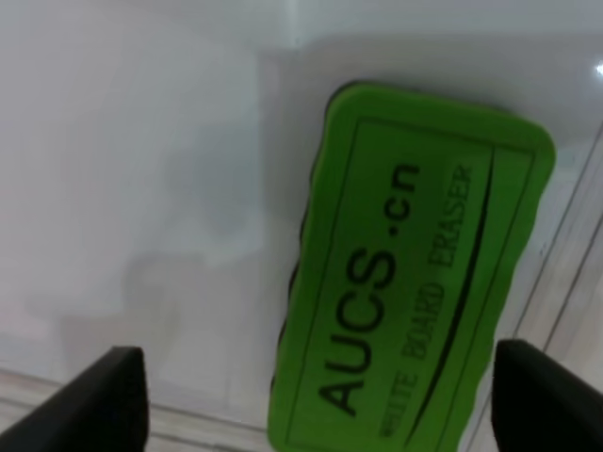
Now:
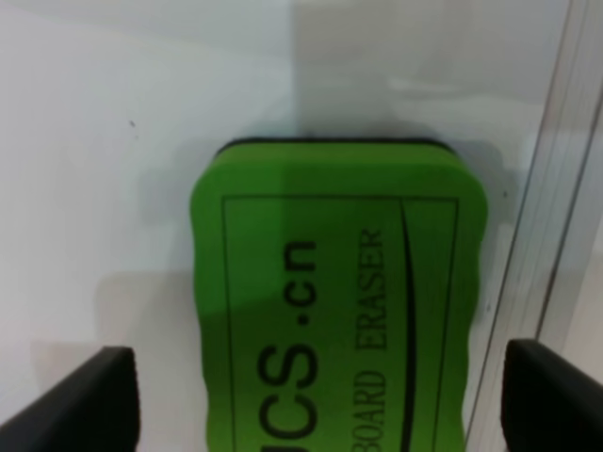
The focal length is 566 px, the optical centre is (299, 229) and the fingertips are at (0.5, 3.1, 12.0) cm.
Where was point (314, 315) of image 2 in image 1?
[403, 229]
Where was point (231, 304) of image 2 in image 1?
[340, 209]
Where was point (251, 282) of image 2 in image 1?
[360, 192]
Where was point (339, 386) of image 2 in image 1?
[407, 292]
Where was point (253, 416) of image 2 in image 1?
[332, 307]
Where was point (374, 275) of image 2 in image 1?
[457, 203]
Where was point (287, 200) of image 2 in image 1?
[408, 130]
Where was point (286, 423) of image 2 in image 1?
[357, 317]
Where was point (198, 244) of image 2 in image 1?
[327, 153]
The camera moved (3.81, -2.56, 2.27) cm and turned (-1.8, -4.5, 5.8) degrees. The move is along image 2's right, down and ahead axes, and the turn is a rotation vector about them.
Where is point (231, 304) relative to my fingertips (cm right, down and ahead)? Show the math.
Match in image 1: (340, 209)
Lens distortion: small
Without the rotation = (340, 209) rotated by (1.8, 4.5, -5.8) degrees = (382, 185)
Parallax in x = 382 - 231 = 151 px
Pixels from centre = 382 - 299 = 83 px
Depth = (focal length * move right - pixels from centre * move ahead) / parallax = (566 * 3.81 - 83 * 2.27) / 151 = (2156.46 - 188.41) / 151 = 1968.05 / 151 = 13.0 cm
Right of the camera = (x - centre x) * depth / focal length = (231 - 299) * 13.0 / 566 = -1.6 cm
Down from the camera = (y - centre y) * depth / focal length = (304 - 229) * 13.0 / 566 = 1.7 cm
From the fingertips = (right, down, depth) - fingertips = (-1.6, 1.7, 13.0) - (0.5, 3.1, 12.0) = (-2.1, -1.4, 1.0) cm
Would closing now pinch that exact spot? maybe
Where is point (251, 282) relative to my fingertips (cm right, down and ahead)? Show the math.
Match in image 1: (360, 192)
Lens distortion: small
Without the rotation = (360, 192) rotated by (1.8, 4.5, -5.8) degrees = (401, 165)
Parallax in x = 401 - 251 = 150 px
Pixels from centre = 401 - 299 = 102 px
Depth = (focal length * move right - pixels from centre * move ahead) / parallax = (566 * 3.81 - 102 * 2.27) / 150 = (2156.46 - 231.54) / 150 = 1924.92 / 150 = 12.8 cm
Right of the camera = (x - centre x) * depth / focal length = (251 - 299) * 12.8 / 566 = -1.1 cm
Down from the camera = (y - centre y) * depth / focal length = (282 - 229) * 12.8 / 566 = 1.2 cm
From the fingertips = (right, down, depth) - fingertips = (-1.1, 1.2, 12.8) - (0.5, 3.1, 12.0) = (-1.6, -1.9, 0.8) cm
Would closing now pinch that exact spot? no
